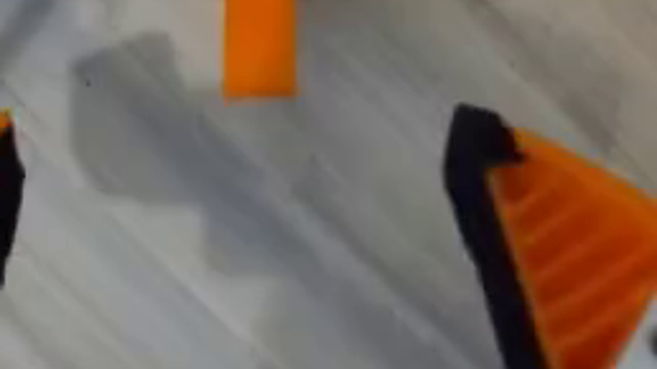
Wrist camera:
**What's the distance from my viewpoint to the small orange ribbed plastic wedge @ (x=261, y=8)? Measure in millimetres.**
247 millimetres.

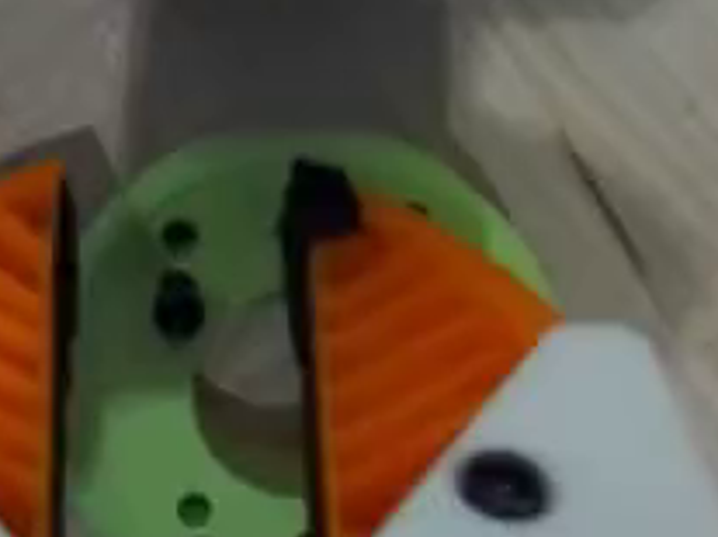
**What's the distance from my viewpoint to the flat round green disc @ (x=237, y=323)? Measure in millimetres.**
210 millimetres.

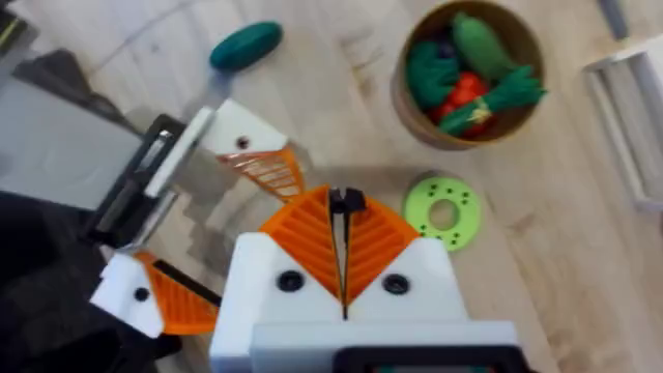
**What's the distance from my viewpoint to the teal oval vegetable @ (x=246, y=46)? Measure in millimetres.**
414 millimetres.

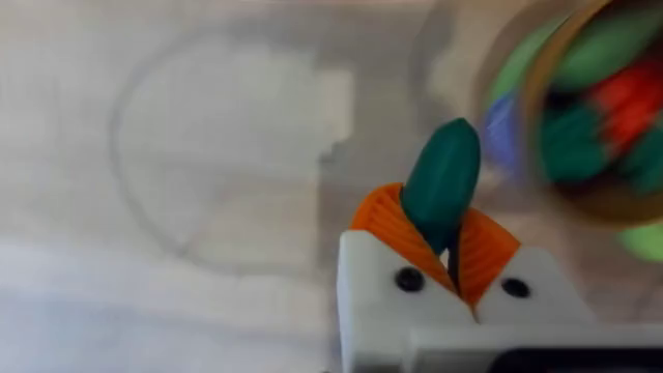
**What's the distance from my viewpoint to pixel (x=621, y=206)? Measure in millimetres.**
252 millimetres.

